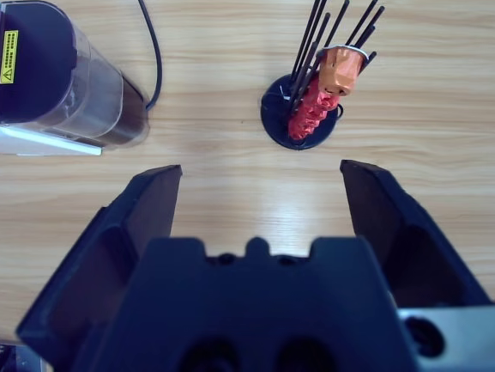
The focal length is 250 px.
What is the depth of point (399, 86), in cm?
37.9
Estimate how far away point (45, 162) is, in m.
0.361
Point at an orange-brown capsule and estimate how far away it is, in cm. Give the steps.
Position in the image: (341, 63)
Endpoints: (321, 63), (357, 75)
Apparent size = √((357 − 321)² + (75 − 63)²) = 38 px
True size ≈ 2.6 cm
Distance = focal length × true size / apparent size = 250 × 2.6 / 38 = 17.1 cm
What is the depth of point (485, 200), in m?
0.374
